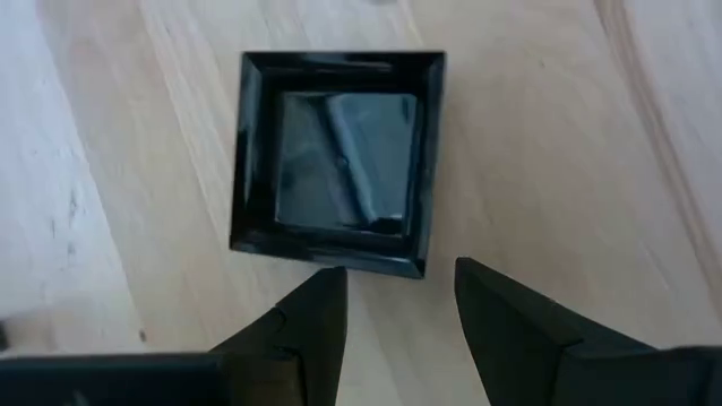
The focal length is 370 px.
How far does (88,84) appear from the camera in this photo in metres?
0.15

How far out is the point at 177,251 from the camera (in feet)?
0.46

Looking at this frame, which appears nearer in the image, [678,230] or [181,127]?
[678,230]

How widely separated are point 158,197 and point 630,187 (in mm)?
158

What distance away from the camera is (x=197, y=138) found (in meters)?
0.14

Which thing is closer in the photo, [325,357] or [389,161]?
[325,357]

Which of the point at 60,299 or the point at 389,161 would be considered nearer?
the point at 389,161

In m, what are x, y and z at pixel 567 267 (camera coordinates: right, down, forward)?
(0.060, 0.019, 0.105)

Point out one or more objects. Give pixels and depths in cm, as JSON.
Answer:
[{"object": "square black plate", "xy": [337, 158], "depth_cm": 10.9}]

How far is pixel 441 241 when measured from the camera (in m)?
0.11

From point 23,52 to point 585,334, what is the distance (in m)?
0.22

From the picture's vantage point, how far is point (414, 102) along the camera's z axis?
10.2 centimetres

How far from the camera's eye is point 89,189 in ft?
0.49

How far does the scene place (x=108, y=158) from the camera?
0.484 feet

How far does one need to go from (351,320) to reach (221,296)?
50mm

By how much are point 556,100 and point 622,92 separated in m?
0.02

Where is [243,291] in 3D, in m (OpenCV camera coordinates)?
(-0.043, 0.032, 0.133)

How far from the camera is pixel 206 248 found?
13.7cm
